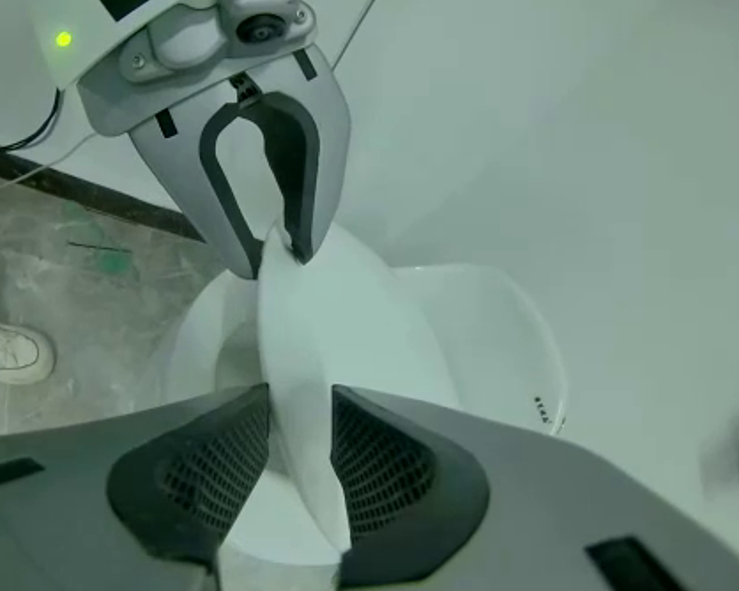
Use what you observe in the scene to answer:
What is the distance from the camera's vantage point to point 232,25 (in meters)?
0.055

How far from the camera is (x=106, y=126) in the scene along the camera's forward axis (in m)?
0.057

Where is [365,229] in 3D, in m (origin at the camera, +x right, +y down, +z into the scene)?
(-0.011, -0.234, 0.940)

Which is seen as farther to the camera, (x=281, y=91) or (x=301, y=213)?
(x=301, y=213)

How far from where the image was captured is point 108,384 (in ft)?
1.248

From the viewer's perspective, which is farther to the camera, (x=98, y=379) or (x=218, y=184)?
(x=98, y=379)

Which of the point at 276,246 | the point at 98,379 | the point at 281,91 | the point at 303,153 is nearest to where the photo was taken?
the point at 281,91

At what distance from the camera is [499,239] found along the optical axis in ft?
2.675

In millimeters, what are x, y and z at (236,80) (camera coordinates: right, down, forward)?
(-53, -93, 83)

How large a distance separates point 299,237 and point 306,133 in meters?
0.055

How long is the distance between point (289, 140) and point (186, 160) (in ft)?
0.187

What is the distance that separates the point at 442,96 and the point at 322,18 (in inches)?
13.80

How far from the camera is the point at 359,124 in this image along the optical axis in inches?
22.70

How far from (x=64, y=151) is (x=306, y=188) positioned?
0.686 m

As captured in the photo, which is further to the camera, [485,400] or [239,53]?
[485,400]

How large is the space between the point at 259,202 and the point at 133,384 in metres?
0.566

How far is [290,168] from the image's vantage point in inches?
5.08

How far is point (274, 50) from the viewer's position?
2.99 inches

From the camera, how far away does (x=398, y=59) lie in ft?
1.510

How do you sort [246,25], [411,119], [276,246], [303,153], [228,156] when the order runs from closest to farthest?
[246,25], [303,153], [276,246], [228,156], [411,119]

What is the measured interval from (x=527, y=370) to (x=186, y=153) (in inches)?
21.33

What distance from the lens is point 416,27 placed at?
0.406 metres

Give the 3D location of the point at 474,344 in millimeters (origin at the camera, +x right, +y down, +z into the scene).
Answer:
(190, 88, 491)
